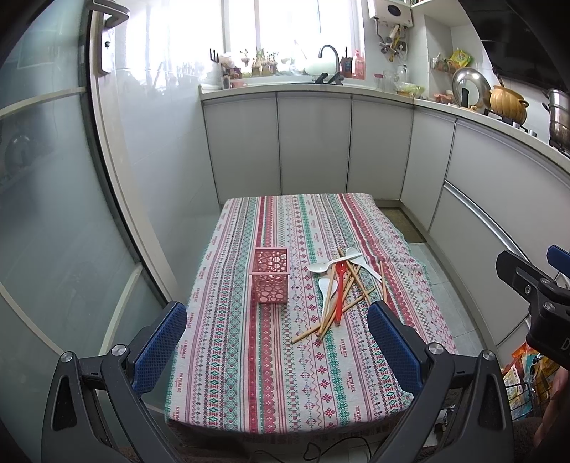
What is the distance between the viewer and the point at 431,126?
0.838 metres

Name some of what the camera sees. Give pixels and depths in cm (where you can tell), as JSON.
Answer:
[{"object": "red spoon", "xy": [340, 289], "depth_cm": 47.7}, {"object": "striped tablecloth", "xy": [257, 374], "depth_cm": 34.1}, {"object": "pink perforated holder", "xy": [270, 276], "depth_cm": 41.5}, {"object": "glass door", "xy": [53, 178]}]

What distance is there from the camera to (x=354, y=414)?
266mm

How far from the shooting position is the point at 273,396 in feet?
1.006

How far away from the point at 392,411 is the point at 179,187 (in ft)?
3.223

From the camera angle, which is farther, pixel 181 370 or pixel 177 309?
pixel 181 370

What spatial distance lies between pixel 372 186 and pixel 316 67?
2.949ft

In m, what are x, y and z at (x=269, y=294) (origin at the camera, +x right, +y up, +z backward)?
(-0.020, -0.112, -0.452)

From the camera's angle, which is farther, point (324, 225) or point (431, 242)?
point (431, 242)

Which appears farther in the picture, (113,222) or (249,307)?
(249,307)

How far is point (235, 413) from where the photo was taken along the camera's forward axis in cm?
28.0

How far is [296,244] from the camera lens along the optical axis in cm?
64.2

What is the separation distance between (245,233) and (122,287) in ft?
1.378

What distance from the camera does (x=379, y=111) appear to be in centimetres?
98.8

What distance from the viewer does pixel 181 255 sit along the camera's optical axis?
2.774ft

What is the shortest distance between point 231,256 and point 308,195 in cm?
44.1

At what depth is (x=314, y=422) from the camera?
26.2 centimetres

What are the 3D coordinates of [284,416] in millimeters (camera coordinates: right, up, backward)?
(10, -291, -275)
